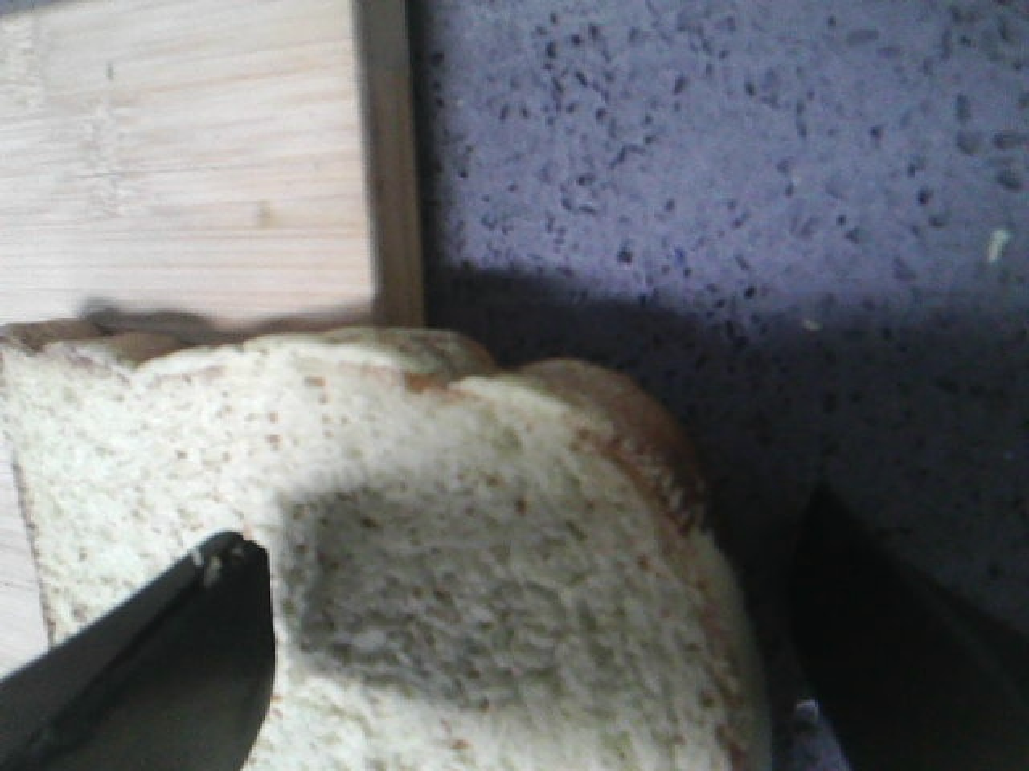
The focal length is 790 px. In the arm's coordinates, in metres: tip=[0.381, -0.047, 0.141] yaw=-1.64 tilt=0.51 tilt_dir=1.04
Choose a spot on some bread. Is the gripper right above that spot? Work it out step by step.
Bread: at (505, 593)
Where the gripper would land: (529, 584)
Offset right in the image ≈ -0.003 m
Offset up in the image ≈ 0.000 m
Image right, in the arm's axes = (cos(yaw), sin(yaw)) = (cos(-1.64), sin(-1.64)) = (-0.069, -0.998)
Image up, in the arm's axes = (-sin(yaw), cos(yaw)) = (0.998, -0.069)
Move = offset right * image right + offset up * image up = -0.003 * (-0.069, -0.998) + 0.000 * (0.998, -0.069) = (0.000, 0.003) m
Goal = tip + move = (0.381, -0.047) + (0.000, 0.003) = (0.381, -0.044) m
Length of the move = sqrt(0.000^2 + 0.003^2) = 0.003 m
Lined up (within 0.02 m)? 0.003 < 0.02, so yes
